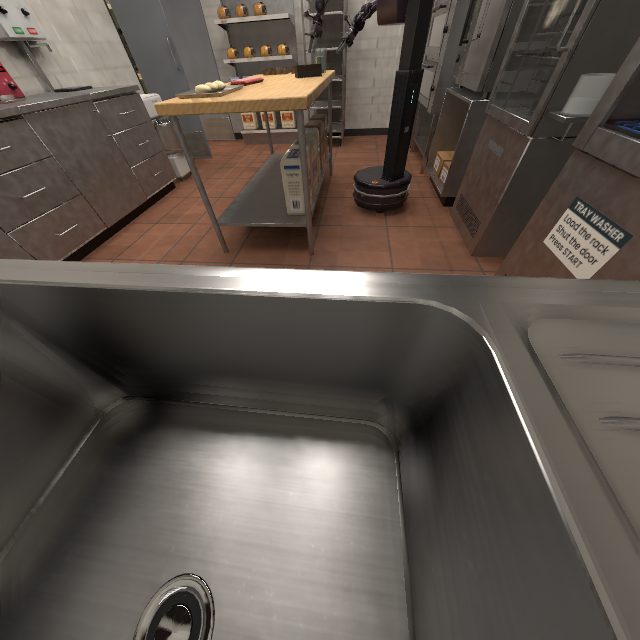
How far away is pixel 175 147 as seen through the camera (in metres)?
2.792

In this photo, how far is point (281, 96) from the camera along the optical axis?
1156 millimetres

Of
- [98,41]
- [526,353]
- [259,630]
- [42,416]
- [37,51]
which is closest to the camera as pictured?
[526,353]

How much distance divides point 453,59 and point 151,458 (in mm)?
3415

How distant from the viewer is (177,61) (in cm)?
287.7

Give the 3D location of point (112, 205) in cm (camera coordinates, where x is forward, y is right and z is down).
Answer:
(208.0, -183.0, -101.0)

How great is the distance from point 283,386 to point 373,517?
0.219 metres

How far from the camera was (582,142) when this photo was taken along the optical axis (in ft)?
2.938

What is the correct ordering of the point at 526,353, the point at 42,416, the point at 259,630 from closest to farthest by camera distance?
the point at 526,353 → the point at 259,630 → the point at 42,416

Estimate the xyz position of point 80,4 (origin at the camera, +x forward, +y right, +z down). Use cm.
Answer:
(233.8, -237.4, -312.7)

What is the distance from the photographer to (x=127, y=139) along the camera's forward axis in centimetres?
218.1

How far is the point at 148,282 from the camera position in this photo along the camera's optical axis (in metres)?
0.241

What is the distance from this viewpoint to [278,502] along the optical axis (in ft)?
1.128

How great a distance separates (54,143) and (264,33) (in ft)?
11.502

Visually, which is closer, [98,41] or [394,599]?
[394,599]

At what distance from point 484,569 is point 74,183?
2.828 metres

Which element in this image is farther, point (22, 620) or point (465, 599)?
point (22, 620)

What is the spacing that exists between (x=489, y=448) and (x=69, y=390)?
57.9 cm

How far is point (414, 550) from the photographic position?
28.2cm

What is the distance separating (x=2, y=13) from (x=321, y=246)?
2900 mm

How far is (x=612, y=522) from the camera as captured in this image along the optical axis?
0.108 metres

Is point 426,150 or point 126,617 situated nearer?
point 126,617

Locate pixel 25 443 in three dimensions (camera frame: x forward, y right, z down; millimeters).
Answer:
(341, -426, 179)
